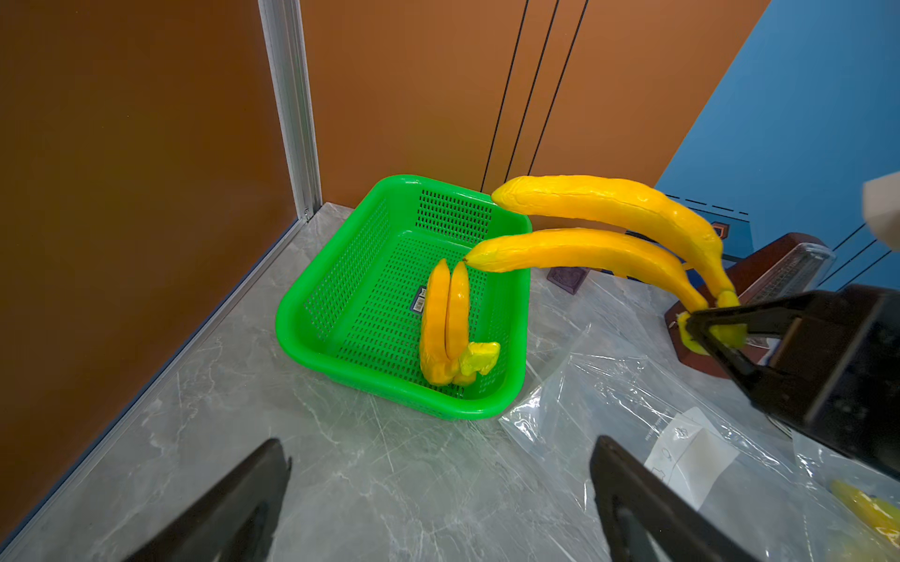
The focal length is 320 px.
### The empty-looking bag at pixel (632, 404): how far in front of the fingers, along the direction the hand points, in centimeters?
Roughly 24.0 centimeters ahead of the tips.

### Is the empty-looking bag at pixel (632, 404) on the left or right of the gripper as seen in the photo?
It's right for the empty-looking bag at pixel (632, 404).

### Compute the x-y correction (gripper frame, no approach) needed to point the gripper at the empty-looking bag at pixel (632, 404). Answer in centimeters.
Shift 25.6 centimeters right and 24.6 centimeters down.

